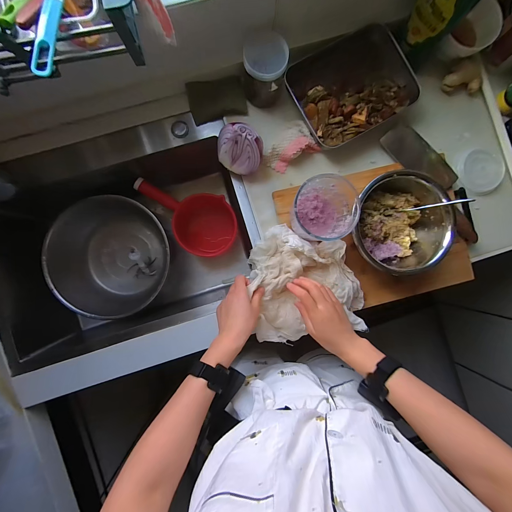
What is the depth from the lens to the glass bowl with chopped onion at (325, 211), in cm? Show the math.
Edge pixels: (291, 213), (360, 212)
True size across the line of sight ~ 13.4 cm
Size in pixels = sqrt((360 - 291)**2 + (213 - 212)**2) = 69 px
Focal length ~ 240 px
Distance = focal length * true size / size in pixels = 240 * 13.4 / 69 = 46.6 cm
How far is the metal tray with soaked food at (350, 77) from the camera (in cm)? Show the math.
Edge pixels: (300, 112), (405, 56)
True size across the line of sight ~ 26.1 cm
Size in pixels = sqrt((405 - 300)**2 + (112 - 56)**2) = 119 px
Distance = focal length * true size / size in pixels = 240 * 26.1 / 119 = 52.6 cm
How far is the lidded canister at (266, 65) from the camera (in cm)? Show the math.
Edge pixels: (265, 30), (265, 108)
True size across the line of sight ~ 15.8 cm
Size in pixels = 108 - 30 = 78 px
Distance = focal length * true size / size in pixels = 240 * 15.8 / 78 = 48.6 cm
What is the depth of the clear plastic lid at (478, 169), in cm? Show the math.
Edge pixels: (457, 171), (505, 171)
True size across the line of sight ~ 11.4 cm
Size in pixels = 505 - 457 = 48 px
Distance = focal length * true size / size in pixels = 240 * 11.4 / 48 = 57.0 cm
